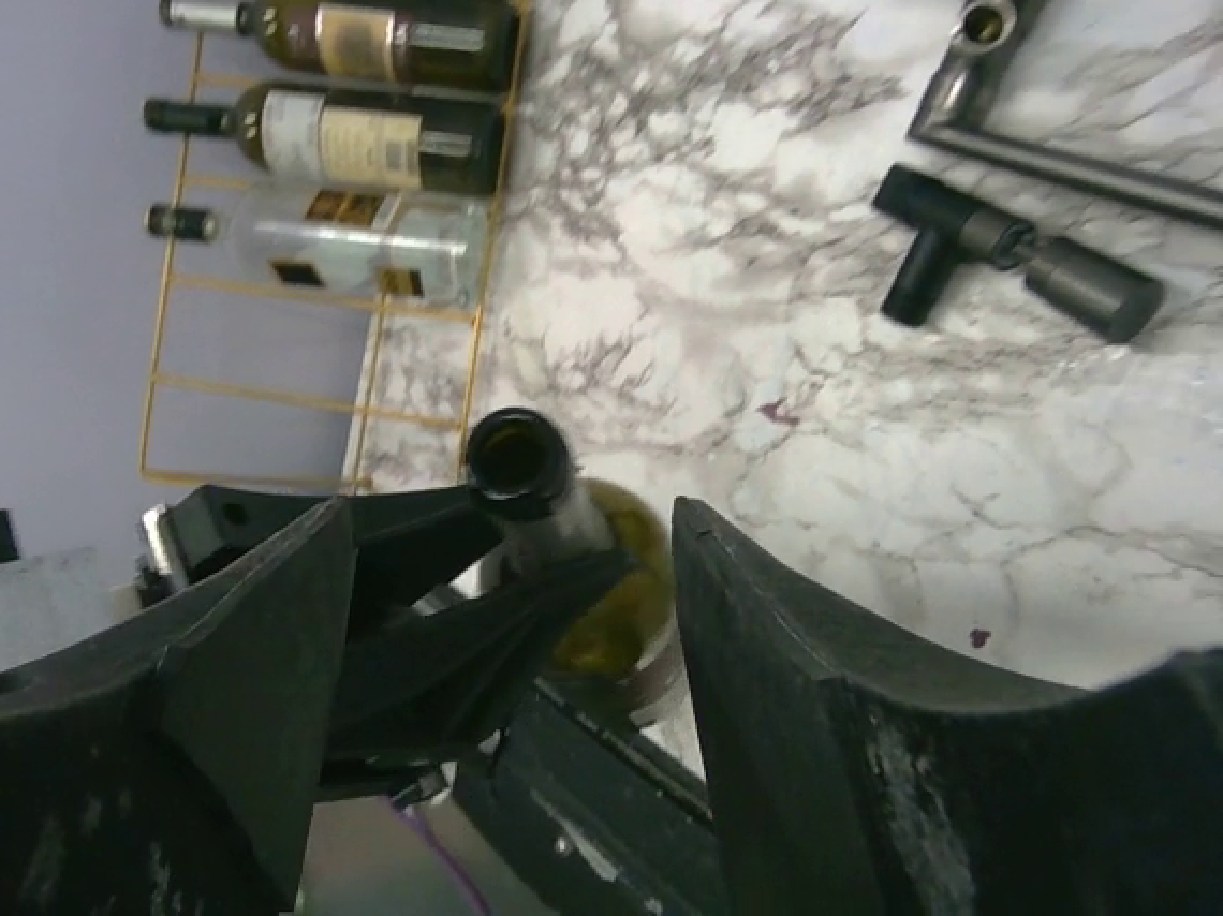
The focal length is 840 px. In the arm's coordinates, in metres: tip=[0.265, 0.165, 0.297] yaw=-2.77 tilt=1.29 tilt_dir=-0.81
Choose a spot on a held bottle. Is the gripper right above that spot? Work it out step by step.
Held bottle: at (569, 530)
Going straight down, the gripper lands at: (1125, 554)
Offset right in the picture ≈ -0.061 m
Offset up in the picture ≈ 0.004 m
Picture right, in the arm's axes = (cos(yaw), sin(yaw)) = (cos(-2.77), sin(-2.77)) = (-0.932, -0.363)
Picture up, in the arm's axes = (-sin(yaw), cos(yaw)) = (0.363, -0.932)
Move = offset right × picture right + offset up × picture up = -0.061 × (-0.932, -0.363) + 0.004 × (0.363, -0.932) = (0.058, 0.018) m
Goal = tip + move = (0.265, 0.165) + (0.058, 0.018) = (0.323, 0.183) m
Length of the move = √(0.058² + 0.018²) = 0.061 m
Lined up (within 0.02 m)? 0.061 ≥ 0.02, so no
